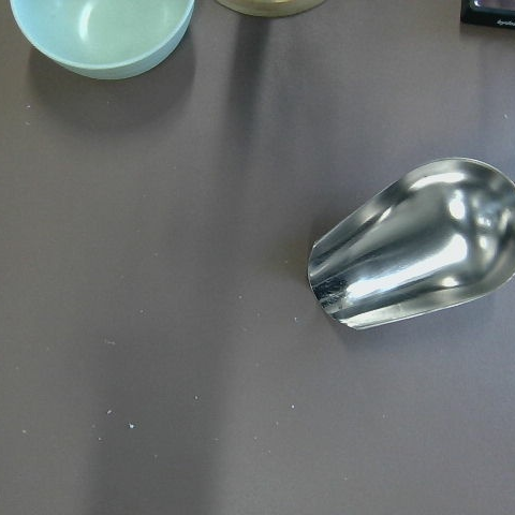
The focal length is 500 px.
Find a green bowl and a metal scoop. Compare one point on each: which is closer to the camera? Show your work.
Green bowl: at (103, 32), depth ≈ 39.9 cm
Metal scoop: at (421, 240), depth ≈ 34.5 cm
Depths: 34.5 < 39.9
Answer: metal scoop
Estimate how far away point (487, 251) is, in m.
0.34
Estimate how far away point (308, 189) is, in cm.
38.1
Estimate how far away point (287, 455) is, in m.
0.35
